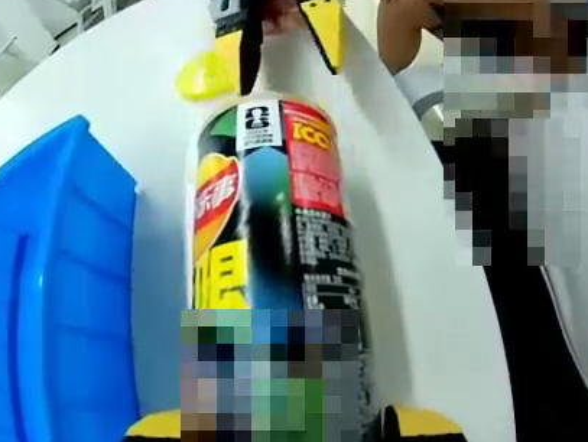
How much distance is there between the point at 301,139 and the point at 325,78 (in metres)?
0.135

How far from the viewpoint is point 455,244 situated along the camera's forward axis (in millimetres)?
148

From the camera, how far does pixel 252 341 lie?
7.6 cm

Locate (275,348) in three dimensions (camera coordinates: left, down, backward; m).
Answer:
(0.005, 0.033, -0.075)

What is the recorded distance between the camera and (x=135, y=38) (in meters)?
0.327

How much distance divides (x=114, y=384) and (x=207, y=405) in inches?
3.44

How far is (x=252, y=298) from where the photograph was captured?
8.2 cm

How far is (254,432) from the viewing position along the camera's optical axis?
0.064m

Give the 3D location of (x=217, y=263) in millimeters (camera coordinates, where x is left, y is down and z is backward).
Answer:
(24, 13, -92)

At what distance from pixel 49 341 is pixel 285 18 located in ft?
0.897

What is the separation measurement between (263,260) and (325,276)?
0.019 m

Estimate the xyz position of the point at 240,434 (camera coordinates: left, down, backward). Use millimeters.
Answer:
(14, 55, -64)

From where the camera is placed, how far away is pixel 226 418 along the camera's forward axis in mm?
67

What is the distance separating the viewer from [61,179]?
4.40 inches

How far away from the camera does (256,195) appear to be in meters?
0.097

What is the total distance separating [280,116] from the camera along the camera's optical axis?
0.113 meters

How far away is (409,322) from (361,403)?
6.7cm

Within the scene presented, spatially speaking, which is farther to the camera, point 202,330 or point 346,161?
point 346,161

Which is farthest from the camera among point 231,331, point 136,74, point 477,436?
point 136,74

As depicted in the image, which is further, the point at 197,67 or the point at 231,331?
the point at 197,67

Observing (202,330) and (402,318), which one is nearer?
(202,330)

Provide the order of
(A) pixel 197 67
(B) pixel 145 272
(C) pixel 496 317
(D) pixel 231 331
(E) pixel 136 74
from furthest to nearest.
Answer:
(E) pixel 136 74
(A) pixel 197 67
(B) pixel 145 272
(C) pixel 496 317
(D) pixel 231 331

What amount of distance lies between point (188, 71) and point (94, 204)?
16.1 centimetres
